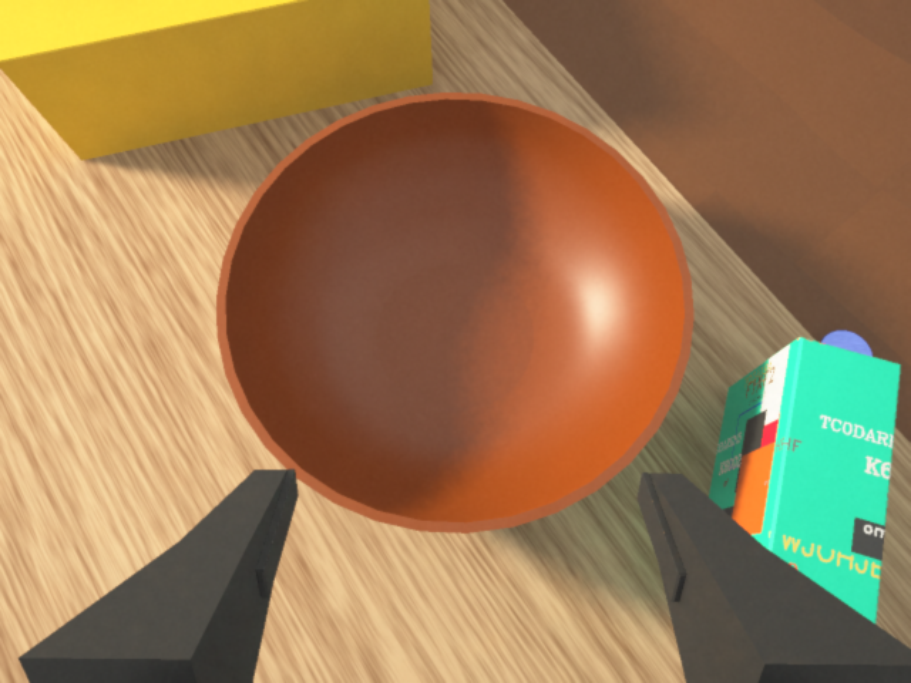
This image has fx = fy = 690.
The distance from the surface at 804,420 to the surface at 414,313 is 5.5 in.
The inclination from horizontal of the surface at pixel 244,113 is 90°.
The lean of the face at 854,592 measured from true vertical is 90°.
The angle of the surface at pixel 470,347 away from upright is 90°.
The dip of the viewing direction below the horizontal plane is 71°.
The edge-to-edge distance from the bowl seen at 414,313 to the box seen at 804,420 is 1.1 in.
